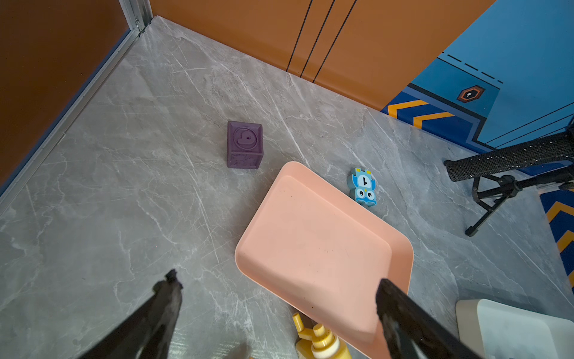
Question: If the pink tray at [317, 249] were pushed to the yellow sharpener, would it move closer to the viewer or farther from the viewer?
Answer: Closer.

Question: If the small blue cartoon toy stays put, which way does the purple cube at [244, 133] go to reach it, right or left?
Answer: Right.

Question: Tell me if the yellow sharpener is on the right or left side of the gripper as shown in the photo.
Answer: Right.

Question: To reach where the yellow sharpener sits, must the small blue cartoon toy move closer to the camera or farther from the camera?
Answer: Closer.

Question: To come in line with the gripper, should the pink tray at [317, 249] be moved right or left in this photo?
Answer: Left.

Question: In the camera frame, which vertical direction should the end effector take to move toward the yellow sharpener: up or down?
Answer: Down.

